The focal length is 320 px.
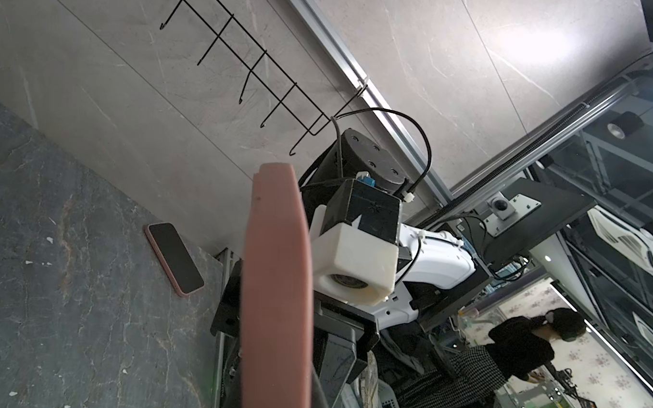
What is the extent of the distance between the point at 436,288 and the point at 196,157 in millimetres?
501

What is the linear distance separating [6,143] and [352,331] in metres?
0.58

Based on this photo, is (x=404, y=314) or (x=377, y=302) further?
(x=404, y=314)

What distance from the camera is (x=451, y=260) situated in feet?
1.43

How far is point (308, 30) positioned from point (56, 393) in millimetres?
609

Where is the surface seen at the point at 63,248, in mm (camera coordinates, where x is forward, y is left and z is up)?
(421, 387, -62)

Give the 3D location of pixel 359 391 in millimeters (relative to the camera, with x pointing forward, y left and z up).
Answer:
(884, -78, -460)

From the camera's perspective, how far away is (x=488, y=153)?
2.592 ft

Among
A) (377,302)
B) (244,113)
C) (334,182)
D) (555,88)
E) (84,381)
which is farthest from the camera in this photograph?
(555,88)

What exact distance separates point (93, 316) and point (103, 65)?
0.41m

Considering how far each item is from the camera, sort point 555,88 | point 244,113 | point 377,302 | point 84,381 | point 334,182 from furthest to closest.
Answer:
point 555,88
point 244,113
point 84,381
point 334,182
point 377,302

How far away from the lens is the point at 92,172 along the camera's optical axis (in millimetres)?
548

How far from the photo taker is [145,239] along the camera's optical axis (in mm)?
569

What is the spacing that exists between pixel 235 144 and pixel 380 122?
30.3 centimetres

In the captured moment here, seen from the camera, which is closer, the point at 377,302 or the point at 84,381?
the point at 377,302

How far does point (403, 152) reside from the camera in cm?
71.1

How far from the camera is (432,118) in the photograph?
71.4 cm

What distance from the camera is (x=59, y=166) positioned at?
494mm

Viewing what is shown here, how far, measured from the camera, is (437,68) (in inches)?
26.04

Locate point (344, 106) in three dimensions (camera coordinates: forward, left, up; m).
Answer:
(0.630, -0.029, 0.176)

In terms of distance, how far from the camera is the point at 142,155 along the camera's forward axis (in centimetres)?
62.1

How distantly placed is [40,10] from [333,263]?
66.0cm

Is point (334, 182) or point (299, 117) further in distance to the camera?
point (299, 117)
